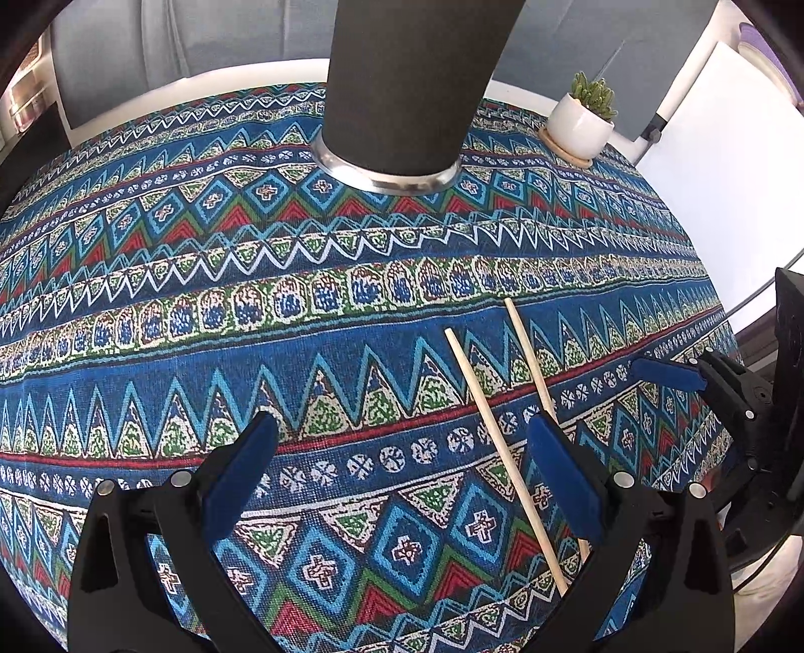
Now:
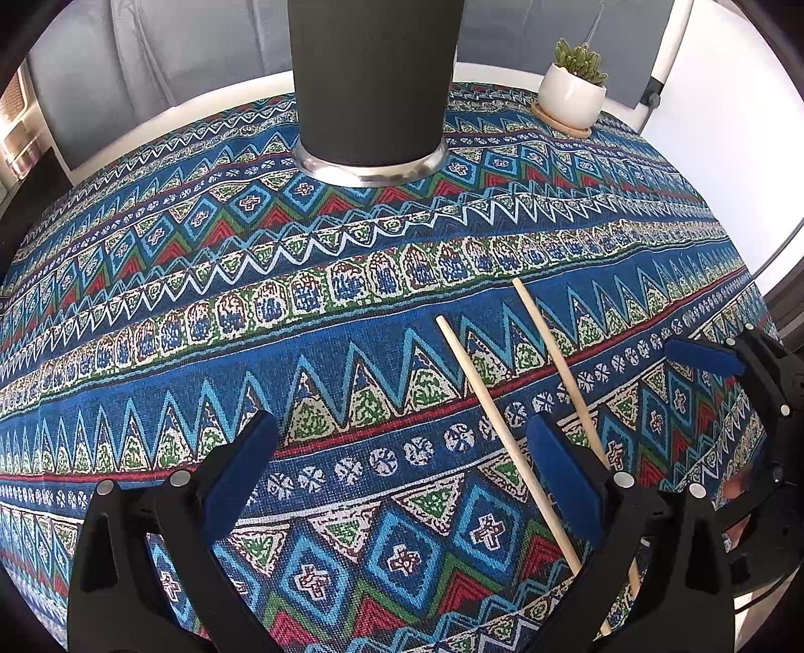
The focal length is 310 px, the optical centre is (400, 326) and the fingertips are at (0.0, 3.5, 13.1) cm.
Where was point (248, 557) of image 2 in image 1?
[257, 548]
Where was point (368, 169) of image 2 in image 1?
[385, 176]
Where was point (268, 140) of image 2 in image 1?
[285, 129]
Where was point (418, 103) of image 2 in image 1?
[445, 120]
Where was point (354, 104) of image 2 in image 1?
[387, 113]
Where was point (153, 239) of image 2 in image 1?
[161, 215]
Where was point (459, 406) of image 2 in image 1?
[461, 411]
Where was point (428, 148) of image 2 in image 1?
[446, 164]
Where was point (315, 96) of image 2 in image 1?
[346, 98]
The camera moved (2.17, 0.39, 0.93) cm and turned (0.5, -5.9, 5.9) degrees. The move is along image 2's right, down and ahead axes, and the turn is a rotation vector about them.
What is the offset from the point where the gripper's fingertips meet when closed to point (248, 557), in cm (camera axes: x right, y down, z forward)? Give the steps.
In image 1: (257, 548)
Lens distortion: too large to triangulate
Estimated depth ≈ 8.7 cm
Right of the camera ≈ -6.1 cm
Down from the camera ≈ 9.3 cm
Offset = (right, down, depth) − fingertips = (-6.1, 9.3, 8.7) − (0.0, 3.5, 13.1) = (-6.1, 5.8, -4.4) cm
Is that point where the fingertips would close? no
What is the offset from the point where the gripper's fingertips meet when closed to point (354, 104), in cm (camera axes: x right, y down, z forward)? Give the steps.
In image 1: (387, 113)
Lens distortion: too large to triangulate
Estimated depth ≈ 14.0 cm
Right of the camera ≈ -2.6 cm
Down from the camera ≈ -12.5 cm
Offset = (right, down, depth) − fingertips = (-2.6, -12.5, 14.0) − (0.0, 3.5, 13.1) = (-2.6, -16.0, 0.9) cm
Is that point where the fingertips would close? no
